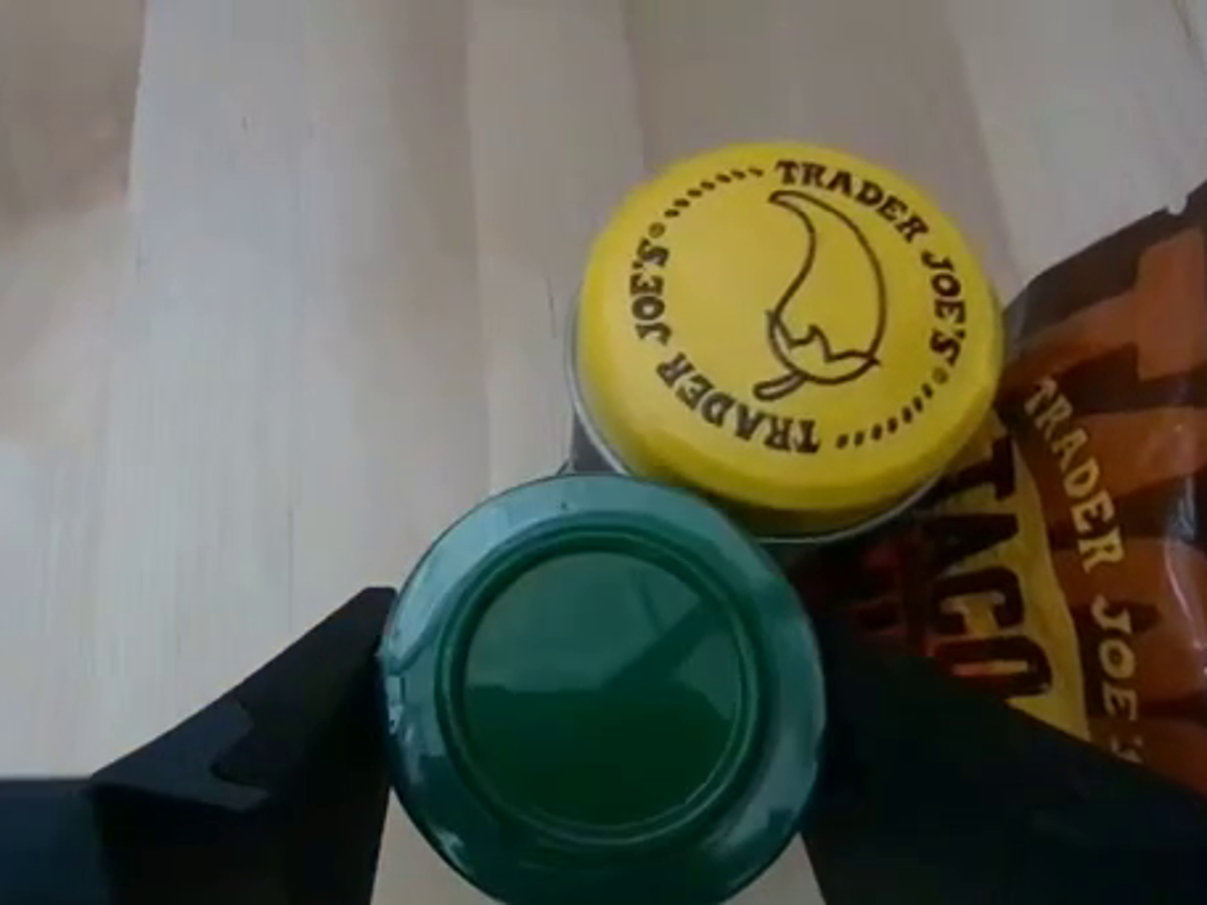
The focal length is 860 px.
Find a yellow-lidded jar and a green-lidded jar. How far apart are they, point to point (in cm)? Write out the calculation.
Yellow-lidded jar: at (787, 326), depth ≈ 9.4 cm
Green-lidded jar: at (599, 662), depth ≈ 8.2 cm
Gap across the image ≈ 4.1 cm
Depth gap = 9.4 - 8.2 = 1.2 cm
Distance = √(gap across the image² + depth gap²) = √(4.1² + 1.2²) = 4.3 cm
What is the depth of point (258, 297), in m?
0.22
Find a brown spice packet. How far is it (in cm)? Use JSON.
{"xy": [1094, 572], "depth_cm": 9.8}
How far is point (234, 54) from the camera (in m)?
0.24
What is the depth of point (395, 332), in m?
0.21
